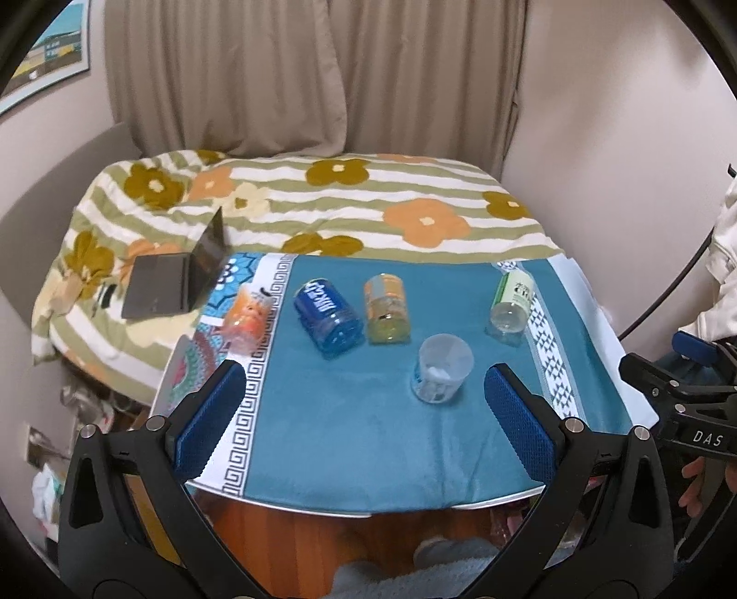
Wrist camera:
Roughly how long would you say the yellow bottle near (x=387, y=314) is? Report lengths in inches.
3.8 in
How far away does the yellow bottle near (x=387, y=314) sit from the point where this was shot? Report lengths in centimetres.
35.5 cm
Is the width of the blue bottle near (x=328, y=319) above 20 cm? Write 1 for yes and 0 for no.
0
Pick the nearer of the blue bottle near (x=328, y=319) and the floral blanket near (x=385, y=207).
The blue bottle
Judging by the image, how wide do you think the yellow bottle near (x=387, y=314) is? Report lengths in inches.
2.1 in
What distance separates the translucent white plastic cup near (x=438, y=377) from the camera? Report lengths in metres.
0.279 m
